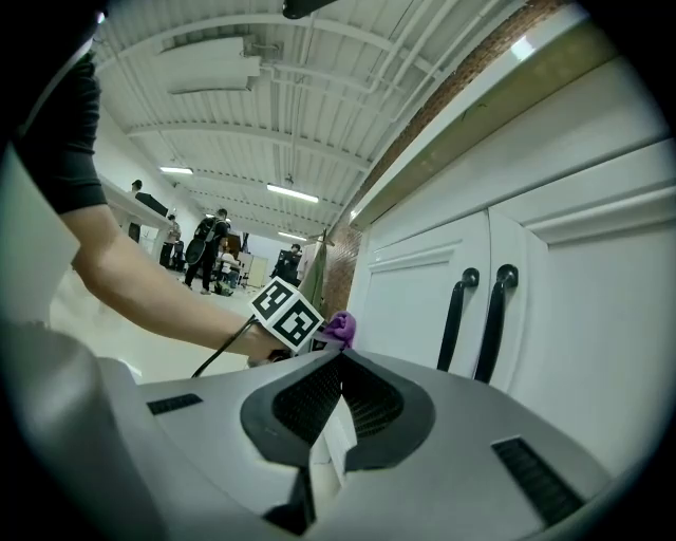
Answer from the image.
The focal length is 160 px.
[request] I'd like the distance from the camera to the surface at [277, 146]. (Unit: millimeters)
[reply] approximately 2359 millimeters
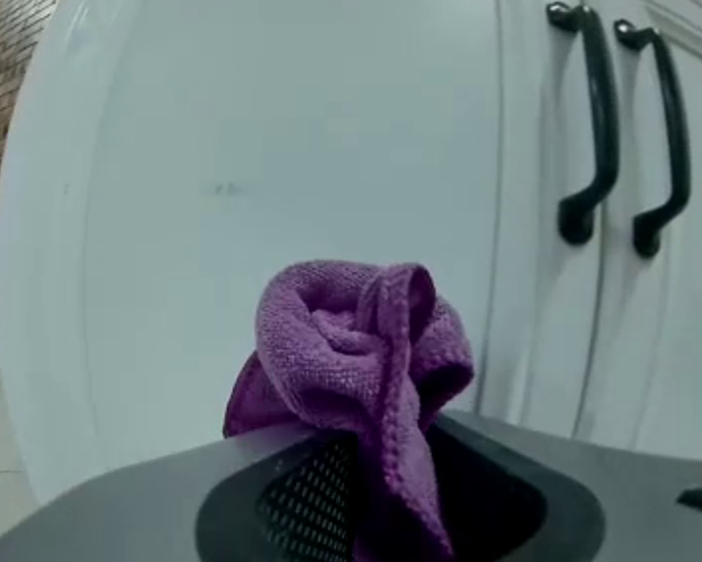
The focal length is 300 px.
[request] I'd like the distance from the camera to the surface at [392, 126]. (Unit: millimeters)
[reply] approximately 109 millimeters
